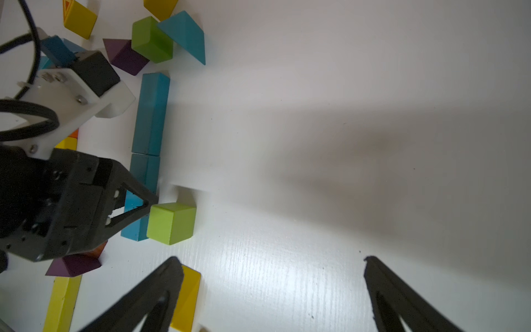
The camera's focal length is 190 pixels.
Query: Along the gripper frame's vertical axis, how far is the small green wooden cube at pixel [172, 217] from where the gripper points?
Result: Move the gripper 0.030 m down.
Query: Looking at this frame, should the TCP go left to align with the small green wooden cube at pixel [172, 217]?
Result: Yep.
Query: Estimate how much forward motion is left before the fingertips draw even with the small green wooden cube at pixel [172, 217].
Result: 0.070 m more.
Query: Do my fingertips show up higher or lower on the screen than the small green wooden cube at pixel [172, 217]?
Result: The fingertips are lower in the shot.
